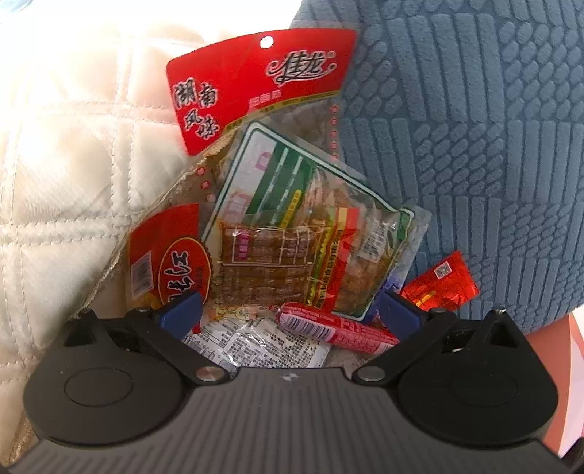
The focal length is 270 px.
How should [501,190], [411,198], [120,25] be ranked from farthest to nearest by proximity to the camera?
[411,198] > [501,190] > [120,25]

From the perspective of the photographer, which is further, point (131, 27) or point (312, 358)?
point (312, 358)

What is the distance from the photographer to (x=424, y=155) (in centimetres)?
12.7

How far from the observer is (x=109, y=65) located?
0.251 feet

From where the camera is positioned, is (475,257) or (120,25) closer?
(120,25)

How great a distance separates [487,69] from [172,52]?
138 mm

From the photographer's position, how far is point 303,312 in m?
0.160

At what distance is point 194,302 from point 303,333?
7.5 centimetres

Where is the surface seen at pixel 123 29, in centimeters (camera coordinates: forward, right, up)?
(8.4, -7.9, 9.3)

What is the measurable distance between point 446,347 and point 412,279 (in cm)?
12.4

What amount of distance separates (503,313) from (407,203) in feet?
0.300

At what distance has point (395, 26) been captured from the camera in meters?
0.084

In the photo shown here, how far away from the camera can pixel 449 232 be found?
15.1cm

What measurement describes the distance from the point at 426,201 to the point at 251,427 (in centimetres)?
14.5

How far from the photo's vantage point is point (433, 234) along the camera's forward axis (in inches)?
6.27

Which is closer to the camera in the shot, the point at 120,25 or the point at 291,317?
the point at 120,25

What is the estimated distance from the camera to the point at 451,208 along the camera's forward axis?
14.0 centimetres

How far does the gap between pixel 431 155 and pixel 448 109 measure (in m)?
0.028

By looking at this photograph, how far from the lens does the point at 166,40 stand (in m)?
0.093

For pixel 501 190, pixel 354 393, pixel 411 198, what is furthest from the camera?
pixel 411 198

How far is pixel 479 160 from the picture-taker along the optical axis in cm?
11.2

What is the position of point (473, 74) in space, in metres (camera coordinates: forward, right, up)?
(0.085, 0.079, 0.067)

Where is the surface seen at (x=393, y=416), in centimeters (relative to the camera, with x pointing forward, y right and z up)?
(4.4, 2.1, -3.9)
